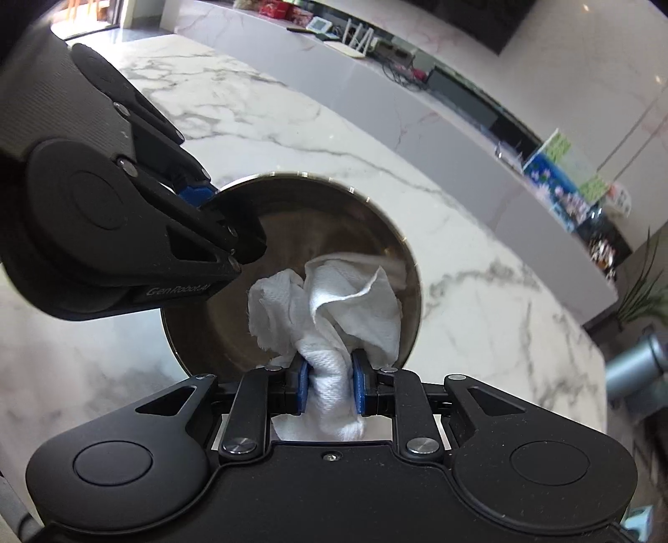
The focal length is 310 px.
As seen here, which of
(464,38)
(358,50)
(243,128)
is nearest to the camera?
(243,128)

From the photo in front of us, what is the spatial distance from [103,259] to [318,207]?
0.320 ft

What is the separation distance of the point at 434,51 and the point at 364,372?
5.266ft

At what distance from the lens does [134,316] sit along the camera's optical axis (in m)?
0.175

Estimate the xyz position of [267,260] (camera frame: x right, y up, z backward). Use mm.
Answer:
(-31, 10, -150)

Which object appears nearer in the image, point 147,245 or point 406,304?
point 147,245

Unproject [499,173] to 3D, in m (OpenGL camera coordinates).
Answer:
(0.704, 0.449, -1.121)

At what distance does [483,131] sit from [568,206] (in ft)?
1.814

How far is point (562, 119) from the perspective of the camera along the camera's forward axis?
3.232 feet

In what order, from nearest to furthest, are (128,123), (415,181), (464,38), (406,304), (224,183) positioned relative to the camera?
(128,123) < (406,304) < (224,183) < (415,181) < (464,38)

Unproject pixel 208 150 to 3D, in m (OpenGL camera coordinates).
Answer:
(-0.129, 0.137, -0.292)

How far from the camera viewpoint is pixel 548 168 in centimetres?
114.1

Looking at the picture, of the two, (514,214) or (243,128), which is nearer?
(243,128)

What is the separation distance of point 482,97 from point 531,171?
1.413ft

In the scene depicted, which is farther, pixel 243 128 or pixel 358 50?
pixel 358 50

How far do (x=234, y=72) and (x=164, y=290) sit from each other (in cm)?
51.6

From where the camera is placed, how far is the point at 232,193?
5.25 inches

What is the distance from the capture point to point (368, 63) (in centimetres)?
118.2

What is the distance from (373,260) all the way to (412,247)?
0.692 feet

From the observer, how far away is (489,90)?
1.115m

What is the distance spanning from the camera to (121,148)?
0.079 metres

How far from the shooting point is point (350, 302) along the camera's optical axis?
12.3 centimetres

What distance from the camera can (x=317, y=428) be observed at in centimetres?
10.9
